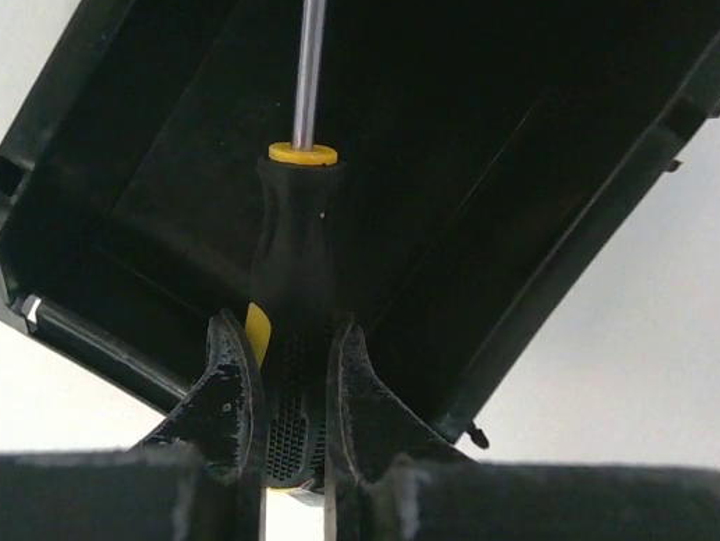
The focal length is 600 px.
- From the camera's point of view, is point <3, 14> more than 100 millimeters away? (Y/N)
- Y.
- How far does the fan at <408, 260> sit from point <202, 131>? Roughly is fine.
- I don't see a fan.
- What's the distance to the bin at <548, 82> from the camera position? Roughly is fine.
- Estimated at 199 millimeters.
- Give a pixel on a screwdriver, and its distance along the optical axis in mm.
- <300, 241>, 125 millimeters
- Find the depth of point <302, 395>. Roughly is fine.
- 124 millimeters from the camera.
